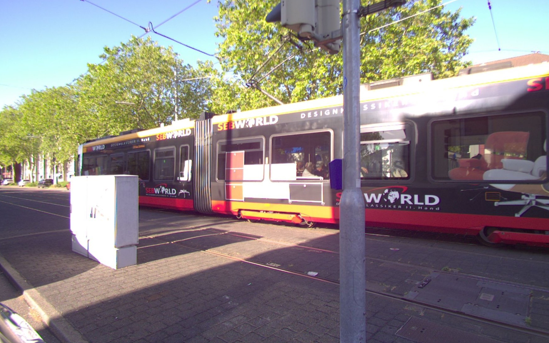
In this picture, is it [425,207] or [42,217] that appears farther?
[42,217]

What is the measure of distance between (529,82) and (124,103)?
27.4 m

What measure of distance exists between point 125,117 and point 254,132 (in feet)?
85.5

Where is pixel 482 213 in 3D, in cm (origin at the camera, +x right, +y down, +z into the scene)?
(378, 74, 574)

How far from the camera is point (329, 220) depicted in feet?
24.8

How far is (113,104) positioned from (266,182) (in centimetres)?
2506

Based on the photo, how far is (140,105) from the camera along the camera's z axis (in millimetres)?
30776

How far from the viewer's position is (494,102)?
578 centimetres

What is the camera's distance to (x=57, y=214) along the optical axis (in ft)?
40.0

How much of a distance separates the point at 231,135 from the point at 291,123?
6.94 feet

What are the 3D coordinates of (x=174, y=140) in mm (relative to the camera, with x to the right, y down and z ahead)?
(-3637, -1102, 11254)

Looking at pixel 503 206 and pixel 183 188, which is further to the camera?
pixel 183 188

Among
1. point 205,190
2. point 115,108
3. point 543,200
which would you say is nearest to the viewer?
point 543,200

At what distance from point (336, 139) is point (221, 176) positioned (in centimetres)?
382

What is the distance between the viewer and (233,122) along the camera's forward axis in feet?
30.3

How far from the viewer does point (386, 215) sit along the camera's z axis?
22.2 feet

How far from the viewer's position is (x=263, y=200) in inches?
339

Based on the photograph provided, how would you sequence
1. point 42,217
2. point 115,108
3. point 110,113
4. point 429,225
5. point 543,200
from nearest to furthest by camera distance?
point 543,200
point 429,225
point 42,217
point 115,108
point 110,113

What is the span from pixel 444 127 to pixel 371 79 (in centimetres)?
523

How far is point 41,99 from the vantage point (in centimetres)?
4750

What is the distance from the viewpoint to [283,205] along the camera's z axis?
8.16 metres

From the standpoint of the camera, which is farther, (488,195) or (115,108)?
(115,108)

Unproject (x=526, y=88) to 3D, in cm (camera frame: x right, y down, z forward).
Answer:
(438, -140, 551)
